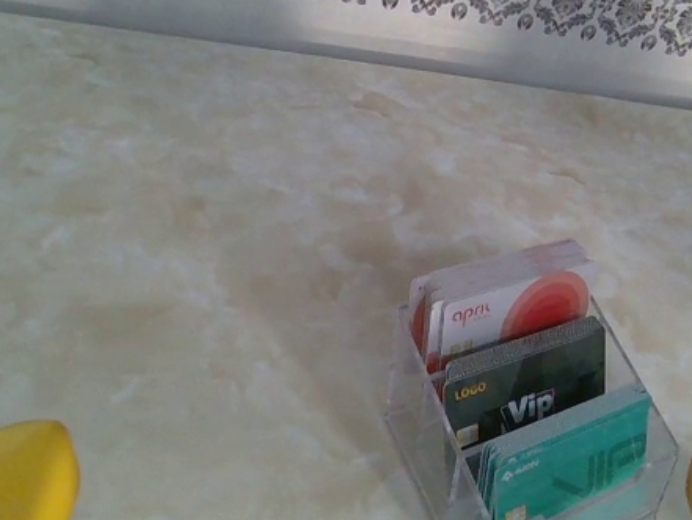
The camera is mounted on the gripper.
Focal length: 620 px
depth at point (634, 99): 57.0 centimeters
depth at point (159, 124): 42.1 centimeters
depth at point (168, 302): 33.3 centimeters
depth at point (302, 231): 37.9 centimeters
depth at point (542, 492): 26.1 centimeters
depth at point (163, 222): 36.7 centimeters
